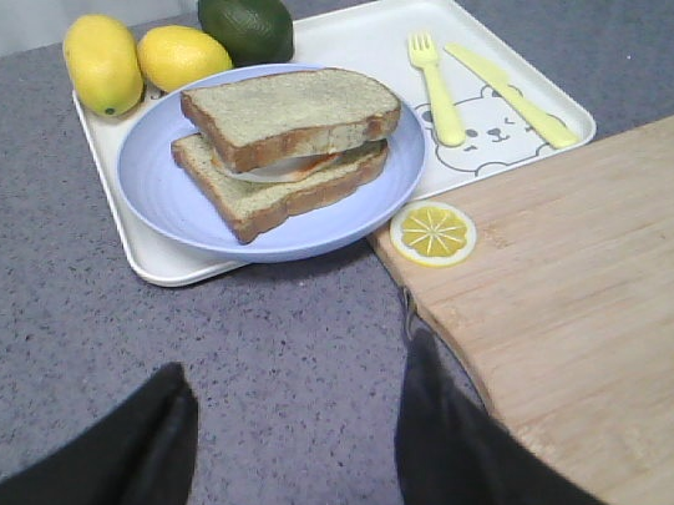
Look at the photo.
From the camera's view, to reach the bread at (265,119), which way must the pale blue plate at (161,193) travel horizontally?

right

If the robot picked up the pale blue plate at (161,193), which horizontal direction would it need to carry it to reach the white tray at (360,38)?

right

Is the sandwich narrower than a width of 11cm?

No

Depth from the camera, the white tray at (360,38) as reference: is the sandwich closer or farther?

closer

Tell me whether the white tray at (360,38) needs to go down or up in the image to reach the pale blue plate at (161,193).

down

